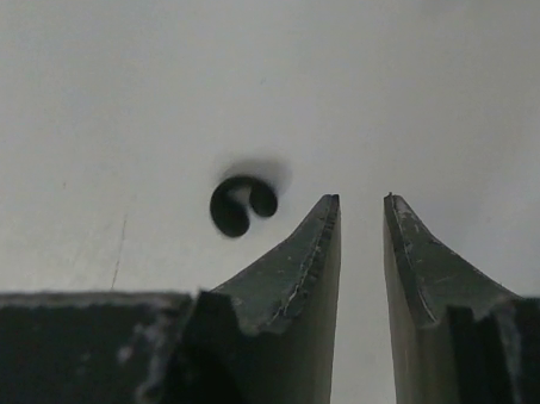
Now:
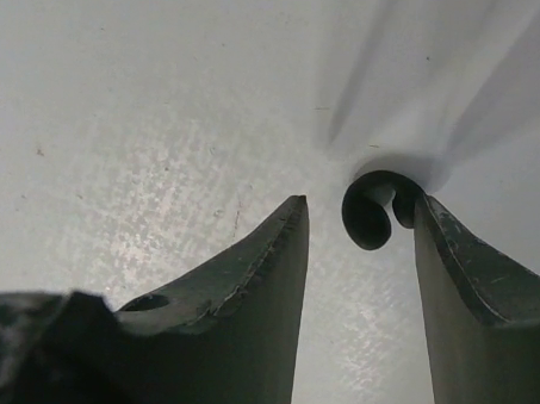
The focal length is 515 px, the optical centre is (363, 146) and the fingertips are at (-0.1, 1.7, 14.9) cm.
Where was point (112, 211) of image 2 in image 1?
[15, 230]
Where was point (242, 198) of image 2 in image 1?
[128, 209]
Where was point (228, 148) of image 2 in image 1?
[114, 166]
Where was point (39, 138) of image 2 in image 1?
out of view
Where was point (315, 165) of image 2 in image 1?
[188, 174]
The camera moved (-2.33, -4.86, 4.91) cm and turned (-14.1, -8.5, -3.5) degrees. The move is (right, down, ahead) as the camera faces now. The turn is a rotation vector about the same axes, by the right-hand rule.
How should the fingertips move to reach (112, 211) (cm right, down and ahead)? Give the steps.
In image 1: (15, 230)
Lens distortion: small
Without the rotation = (15, 230) rotated by (14.1, 8.5, 3.5) degrees = (118, 83)
Shift in y = 83 - 211 = -128 px
Pixels from centre = 83 - 146 = -63 px
Depth = (focal length * move down - pixels from centre * move ahead) / shift = (515 * (-4.86) - (-63) * 4.91) / (-128) = (-2502.9 - (-309.33)) / (-128) = -2193.57 / (-128) = 17.1 cm
Right of the camera = (x - centre x) * depth / focal length = (112 - 363) * 17.1 / 515 = -8.3 cm
Down from the camera = (y - centre y) * depth / focal length = (211 - 146) * 17.1 / 515 = 2.2 cm
Offset = (right, down, depth) - fingertips = (-8.3, 2.2, 17.1) - (-0.1, 1.7, 14.9) = (-8.2, 0.5, 2.2) cm
Between the fingers? no
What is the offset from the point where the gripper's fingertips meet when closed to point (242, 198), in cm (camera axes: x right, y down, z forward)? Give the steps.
In image 1: (128, 209)
Lens distortion: small
Without the rotation = (128, 209) rotated by (14.1, 8.5, 3.5) degrees = (215, 70)
Shift in y = 70 - 198 = -128 px
Pixels from centre = 70 - 146 = -76 px
Depth = (focal length * move down - pixels from centre * move ahead) / shift = (515 * (-4.86) - (-76) * 4.91) / (-128) = (-2502.9 - (-373.16)) / (-128) = -2129.74 / (-128) = 16.6 cm
Right of the camera = (x - centre x) * depth / focal length = (242 - 363) * 16.6 / 515 = -3.9 cm
Down from the camera = (y - centre y) * depth / focal length = (198 - 146) * 16.6 / 515 = 1.7 cm
Offset = (right, down, depth) - fingertips = (-3.9, 1.7, 16.6) - (-0.1, 1.7, 14.9) = (-3.8, 0.0, 1.7) cm
Between the fingers? maybe
